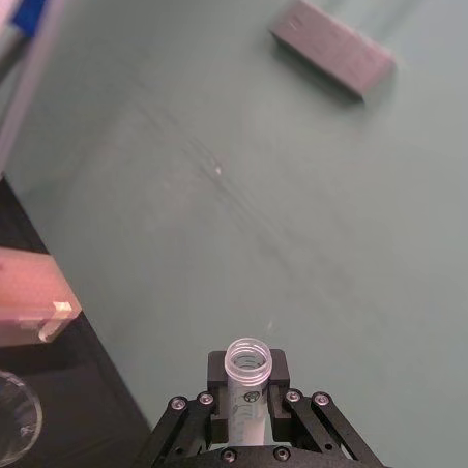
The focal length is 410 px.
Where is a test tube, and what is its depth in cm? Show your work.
Location: (249, 354)
Endpoints: (229, 391), (266, 391)
Apparent size = 266 - 229 = 37 px
Physical size: about 1.3 cm
Distance from the camera = focal length * physical size / apparent size = 410 * 1.3 / 37 = 14.4 cm
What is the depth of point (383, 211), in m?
0.706
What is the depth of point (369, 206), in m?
0.718
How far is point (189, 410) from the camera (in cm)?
13.0
